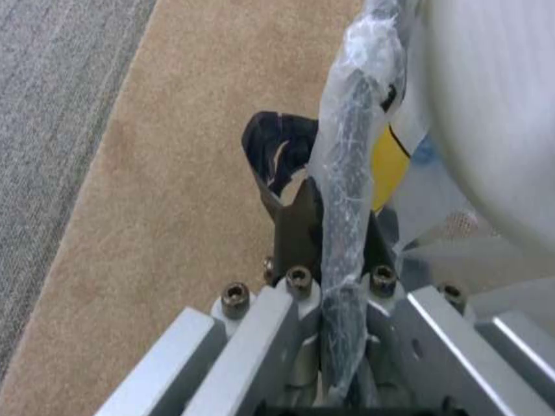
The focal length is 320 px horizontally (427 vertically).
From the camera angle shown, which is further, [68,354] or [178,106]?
[178,106]

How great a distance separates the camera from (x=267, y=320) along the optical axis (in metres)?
0.082

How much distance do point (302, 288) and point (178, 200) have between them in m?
0.388

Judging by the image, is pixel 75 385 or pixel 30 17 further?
pixel 30 17

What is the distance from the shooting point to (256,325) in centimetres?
8.0

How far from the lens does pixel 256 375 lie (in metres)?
0.069

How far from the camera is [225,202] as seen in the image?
45.2cm

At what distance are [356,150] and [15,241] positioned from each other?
51.0 cm

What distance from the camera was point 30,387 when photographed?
0.380 metres

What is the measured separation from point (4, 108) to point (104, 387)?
0.379m

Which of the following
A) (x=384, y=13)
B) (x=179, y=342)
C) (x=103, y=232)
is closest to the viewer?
(x=179, y=342)

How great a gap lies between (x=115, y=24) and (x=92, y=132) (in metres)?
0.170

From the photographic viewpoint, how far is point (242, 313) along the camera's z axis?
3.70 inches

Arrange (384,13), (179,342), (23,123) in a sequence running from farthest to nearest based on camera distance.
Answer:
(23,123) → (384,13) → (179,342)

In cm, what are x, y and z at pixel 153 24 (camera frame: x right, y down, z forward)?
(-21.6, -24.1, 56.0)

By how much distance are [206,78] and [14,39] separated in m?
0.340

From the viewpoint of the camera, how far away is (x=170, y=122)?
19.50 inches

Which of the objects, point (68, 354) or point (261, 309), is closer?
point (261, 309)

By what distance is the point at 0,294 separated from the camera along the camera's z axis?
0.419 m

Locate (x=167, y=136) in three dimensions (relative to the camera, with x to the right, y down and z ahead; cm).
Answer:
(-16.7, -8.1, 48.8)

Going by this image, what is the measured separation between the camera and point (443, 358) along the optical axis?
72 millimetres

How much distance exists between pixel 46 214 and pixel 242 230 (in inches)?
10.84

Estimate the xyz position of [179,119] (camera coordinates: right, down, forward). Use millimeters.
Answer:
(-151, -104, 498)
